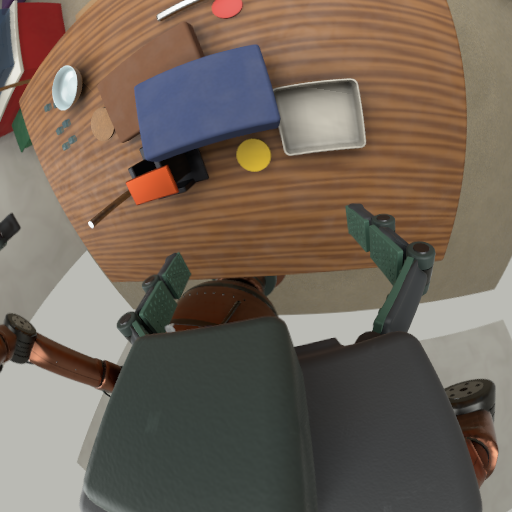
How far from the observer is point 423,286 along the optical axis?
79 mm

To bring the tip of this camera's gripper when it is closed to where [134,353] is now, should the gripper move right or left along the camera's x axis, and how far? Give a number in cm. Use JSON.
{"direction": "left", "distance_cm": 2.8}

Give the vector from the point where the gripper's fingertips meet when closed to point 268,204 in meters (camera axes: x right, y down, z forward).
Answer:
(0.019, -0.088, 0.242)

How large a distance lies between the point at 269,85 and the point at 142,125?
0.178 m

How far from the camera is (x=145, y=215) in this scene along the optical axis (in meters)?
0.482

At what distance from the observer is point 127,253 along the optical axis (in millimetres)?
588

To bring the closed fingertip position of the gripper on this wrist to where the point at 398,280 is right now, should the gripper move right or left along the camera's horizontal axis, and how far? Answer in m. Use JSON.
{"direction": "right", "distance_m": 0.054}

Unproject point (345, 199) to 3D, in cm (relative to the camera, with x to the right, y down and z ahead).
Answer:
(16.7, -10.6, 37.5)

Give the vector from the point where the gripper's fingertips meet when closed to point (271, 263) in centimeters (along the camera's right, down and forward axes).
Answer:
(3.1, 2.9, 33.9)

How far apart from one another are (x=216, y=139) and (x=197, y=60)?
0.126 metres

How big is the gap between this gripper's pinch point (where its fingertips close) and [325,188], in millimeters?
258

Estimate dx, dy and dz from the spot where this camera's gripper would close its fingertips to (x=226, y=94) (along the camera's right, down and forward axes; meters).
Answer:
(-0.043, -0.192, 0.050)

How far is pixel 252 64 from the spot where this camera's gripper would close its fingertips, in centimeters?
23.8

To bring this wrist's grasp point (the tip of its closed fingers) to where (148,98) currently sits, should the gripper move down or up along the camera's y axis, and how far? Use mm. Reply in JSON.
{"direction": "up", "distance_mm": 208}

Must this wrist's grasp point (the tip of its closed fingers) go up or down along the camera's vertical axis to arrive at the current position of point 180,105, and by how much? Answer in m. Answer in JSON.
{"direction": "up", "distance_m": 0.186}

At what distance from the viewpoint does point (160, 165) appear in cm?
29.8

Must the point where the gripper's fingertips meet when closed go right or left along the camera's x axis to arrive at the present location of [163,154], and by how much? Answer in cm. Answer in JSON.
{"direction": "left", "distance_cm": 13.0}

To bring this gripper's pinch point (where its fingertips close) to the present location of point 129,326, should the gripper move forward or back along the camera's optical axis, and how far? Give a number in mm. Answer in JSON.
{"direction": "back", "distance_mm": 65}

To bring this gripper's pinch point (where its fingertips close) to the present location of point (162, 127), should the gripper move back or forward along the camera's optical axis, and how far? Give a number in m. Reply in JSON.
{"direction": "forward", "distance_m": 0.066}

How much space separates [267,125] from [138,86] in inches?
7.98
